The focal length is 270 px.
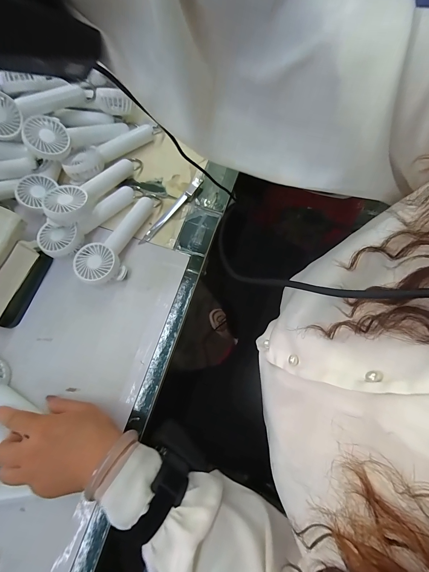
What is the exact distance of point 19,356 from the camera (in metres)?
0.360

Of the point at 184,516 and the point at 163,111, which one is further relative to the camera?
the point at 184,516

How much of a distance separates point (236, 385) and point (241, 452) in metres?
0.144

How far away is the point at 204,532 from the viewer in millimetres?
242

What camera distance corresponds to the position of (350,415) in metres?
0.195

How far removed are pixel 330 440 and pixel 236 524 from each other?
0.155 meters

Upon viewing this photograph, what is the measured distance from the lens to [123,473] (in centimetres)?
26.6

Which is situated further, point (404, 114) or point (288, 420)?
point (288, 420)

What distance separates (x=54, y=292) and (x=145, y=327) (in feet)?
0.467

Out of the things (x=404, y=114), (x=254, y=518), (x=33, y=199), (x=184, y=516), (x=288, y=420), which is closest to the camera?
(x=404, y=114)

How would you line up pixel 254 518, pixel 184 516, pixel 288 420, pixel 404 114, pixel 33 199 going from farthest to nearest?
pixel 33 199, pixel 254 518, pixel 184 516, pixel 288 420, pixel 404 114

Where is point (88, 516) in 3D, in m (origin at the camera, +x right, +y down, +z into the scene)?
(-0.149, 0.273, 0.320)

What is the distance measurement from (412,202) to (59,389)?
416mm

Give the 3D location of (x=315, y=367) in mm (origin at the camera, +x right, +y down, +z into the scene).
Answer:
(82, 66, 220)

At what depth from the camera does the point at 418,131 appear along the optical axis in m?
0.173

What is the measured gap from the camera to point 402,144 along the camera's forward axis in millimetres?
182

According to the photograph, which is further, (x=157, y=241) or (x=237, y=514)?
(x=157, y=241)

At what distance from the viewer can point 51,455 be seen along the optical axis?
271mm

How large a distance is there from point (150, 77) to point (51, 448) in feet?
1.107

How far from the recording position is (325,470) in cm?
18.4

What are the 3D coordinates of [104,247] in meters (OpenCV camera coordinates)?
(-0.152, -0.054, 0.373)

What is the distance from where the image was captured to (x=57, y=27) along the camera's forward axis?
5.83 inches

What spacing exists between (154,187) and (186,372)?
0.414 meters
